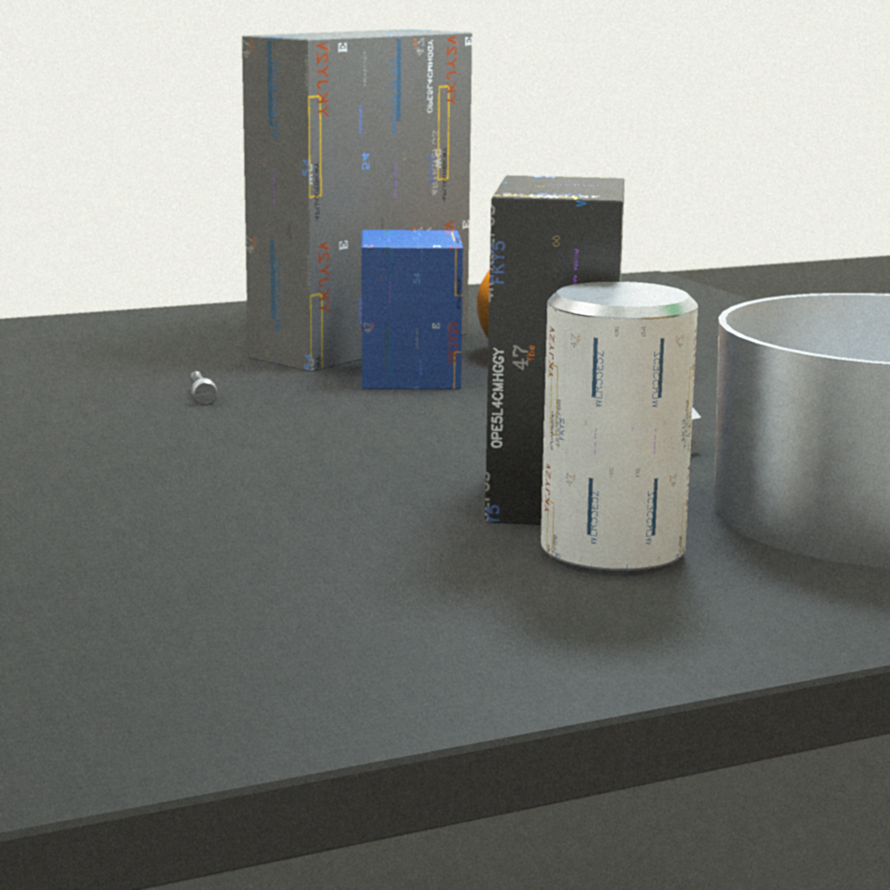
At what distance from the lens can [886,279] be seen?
20.475ft

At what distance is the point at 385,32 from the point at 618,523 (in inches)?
21.27

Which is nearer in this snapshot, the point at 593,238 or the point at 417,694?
the point at 417,694

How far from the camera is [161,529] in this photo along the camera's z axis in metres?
0.847

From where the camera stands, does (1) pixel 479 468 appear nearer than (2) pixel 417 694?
No

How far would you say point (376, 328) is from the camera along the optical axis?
3.636 ft

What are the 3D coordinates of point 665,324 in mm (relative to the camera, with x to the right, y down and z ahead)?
(94, -52, 760)

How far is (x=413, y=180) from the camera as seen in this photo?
120.6cm

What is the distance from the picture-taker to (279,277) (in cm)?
116.5

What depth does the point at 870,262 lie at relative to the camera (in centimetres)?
657.8

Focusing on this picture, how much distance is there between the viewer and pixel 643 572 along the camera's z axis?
2.597 ft

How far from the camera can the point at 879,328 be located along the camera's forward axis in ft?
3.084

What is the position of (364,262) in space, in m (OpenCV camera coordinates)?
(-0.050, -0.113, 1.097)

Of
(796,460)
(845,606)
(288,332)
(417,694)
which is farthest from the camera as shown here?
(288,332)

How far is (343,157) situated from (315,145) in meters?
0.027

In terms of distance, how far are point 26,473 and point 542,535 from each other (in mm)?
293

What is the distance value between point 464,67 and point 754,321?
39.6 cm
